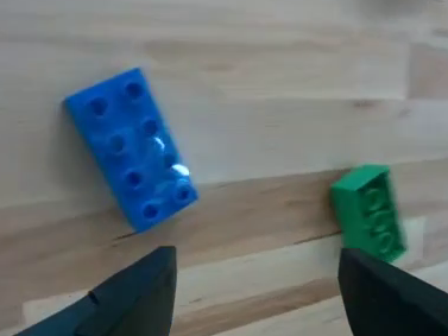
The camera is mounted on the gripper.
Width of the blue block at (133, 150) greater than 0.7 inches? yes
How far is the blue block at (133, 150) from where the picture was taken, in inches? Round it. Roughly 6 inches from the viewpoint.
How far back from the lens is the green block at (370, 211), in inches? Round it. 9 inches.
